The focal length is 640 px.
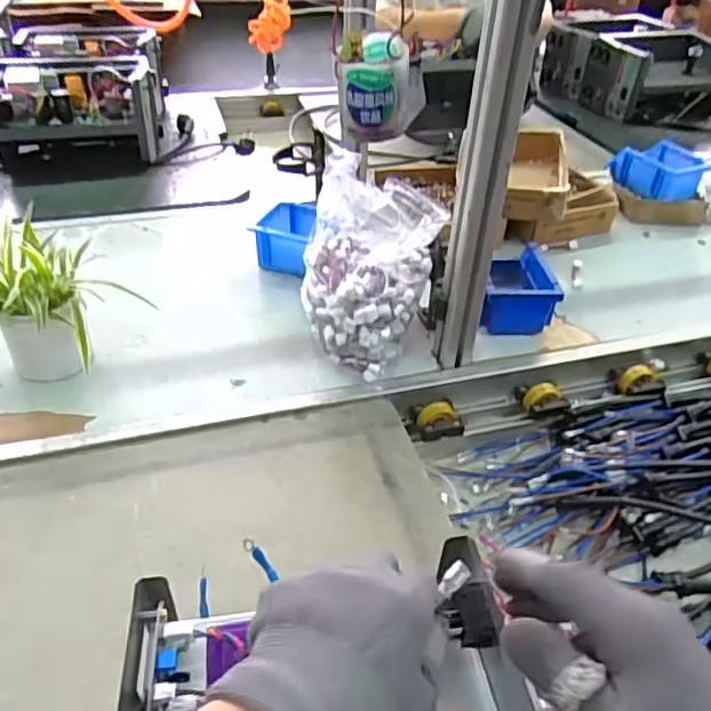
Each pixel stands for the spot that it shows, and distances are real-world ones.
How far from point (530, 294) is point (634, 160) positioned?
0.517 m

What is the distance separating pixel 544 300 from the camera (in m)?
0.839

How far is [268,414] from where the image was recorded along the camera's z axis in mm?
753

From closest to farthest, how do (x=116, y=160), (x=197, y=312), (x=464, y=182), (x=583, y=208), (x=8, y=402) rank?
(x=464, y=182) → (x=8, y=402) → (x=197, y=312) → (x=583, y=208) → (x=116, y=160)

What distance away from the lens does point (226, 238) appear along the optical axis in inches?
41.62

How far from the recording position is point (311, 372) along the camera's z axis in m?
0.805

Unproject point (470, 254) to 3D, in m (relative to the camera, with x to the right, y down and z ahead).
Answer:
(0.127, -0.112, 0.714)

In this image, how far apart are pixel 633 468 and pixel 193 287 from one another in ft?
2.064

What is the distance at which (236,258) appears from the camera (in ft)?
3.315

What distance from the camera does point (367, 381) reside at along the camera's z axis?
0.786 meters

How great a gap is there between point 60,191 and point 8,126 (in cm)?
13.3

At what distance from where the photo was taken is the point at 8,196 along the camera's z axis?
3.685 feet

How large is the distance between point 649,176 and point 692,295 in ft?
0.737

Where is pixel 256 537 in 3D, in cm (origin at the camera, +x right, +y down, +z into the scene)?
(-9.5, 17.5, 61.7)

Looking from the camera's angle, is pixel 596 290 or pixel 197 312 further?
pixel 596 290

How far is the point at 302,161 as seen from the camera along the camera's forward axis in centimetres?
106.0

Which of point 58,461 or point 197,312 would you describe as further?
point 197,312

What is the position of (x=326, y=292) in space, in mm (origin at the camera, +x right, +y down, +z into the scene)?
(-35, -76, 774)

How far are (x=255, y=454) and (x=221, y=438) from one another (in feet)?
0.155

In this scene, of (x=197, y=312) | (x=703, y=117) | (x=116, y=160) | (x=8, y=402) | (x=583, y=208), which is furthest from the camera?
(x=703, y=117)

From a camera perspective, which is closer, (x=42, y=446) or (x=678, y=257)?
(x=42, y=446)

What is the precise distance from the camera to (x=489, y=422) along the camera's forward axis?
0.825 meters

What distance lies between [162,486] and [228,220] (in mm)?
588
